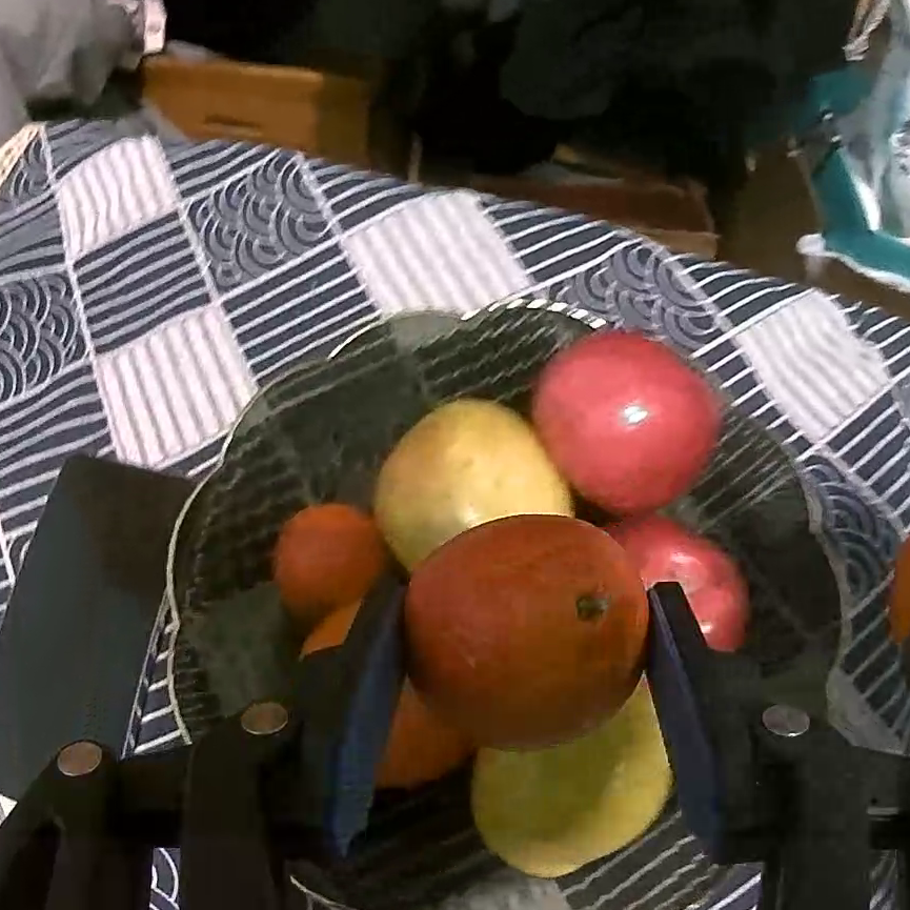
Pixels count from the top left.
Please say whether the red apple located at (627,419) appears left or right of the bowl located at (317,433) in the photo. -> right
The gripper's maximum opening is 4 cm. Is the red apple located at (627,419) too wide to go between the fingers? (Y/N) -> Y
